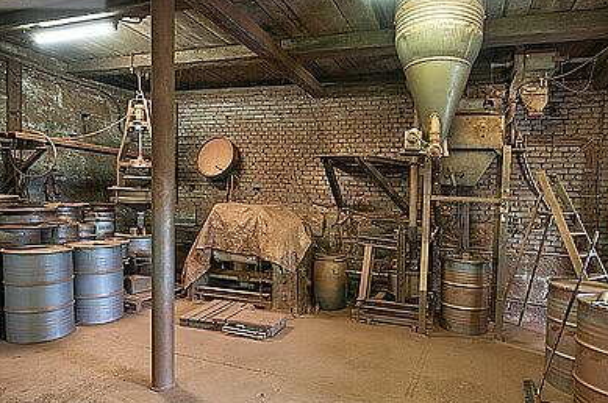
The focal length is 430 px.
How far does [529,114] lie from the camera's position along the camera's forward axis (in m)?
4.96

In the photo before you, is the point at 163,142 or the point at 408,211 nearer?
the point at 163,142

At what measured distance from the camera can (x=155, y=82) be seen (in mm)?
3438

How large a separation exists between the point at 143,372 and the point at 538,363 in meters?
3.55

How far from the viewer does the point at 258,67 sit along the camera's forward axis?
6.76 metres

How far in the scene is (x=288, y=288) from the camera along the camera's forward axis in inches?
220

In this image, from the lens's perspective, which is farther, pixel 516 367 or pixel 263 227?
pixel 263 227

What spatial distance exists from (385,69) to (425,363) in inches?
168

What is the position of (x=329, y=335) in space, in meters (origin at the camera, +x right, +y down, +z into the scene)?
(0.29, 1.47, 4.77)

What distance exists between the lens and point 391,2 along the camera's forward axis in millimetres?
4291

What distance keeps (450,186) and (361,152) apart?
1682mm

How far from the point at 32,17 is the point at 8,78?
1.71m

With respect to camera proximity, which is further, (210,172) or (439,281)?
(210,172)

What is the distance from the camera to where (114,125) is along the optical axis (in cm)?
772

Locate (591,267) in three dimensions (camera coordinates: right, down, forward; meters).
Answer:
(3.56, 0.82, 5.07)

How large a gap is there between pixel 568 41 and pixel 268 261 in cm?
444

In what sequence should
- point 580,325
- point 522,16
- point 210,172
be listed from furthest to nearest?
1. point 210,172
2. point 522,16
3. point 580,325

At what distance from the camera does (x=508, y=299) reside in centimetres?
563

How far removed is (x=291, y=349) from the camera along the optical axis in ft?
14.2

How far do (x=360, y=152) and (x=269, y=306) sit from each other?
2.68 meters

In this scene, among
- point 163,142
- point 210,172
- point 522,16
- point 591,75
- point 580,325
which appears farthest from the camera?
point 210,172

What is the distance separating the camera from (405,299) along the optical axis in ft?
17.8

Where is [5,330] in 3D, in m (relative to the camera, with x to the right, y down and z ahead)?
(-2.90, 1.27, 4.51)
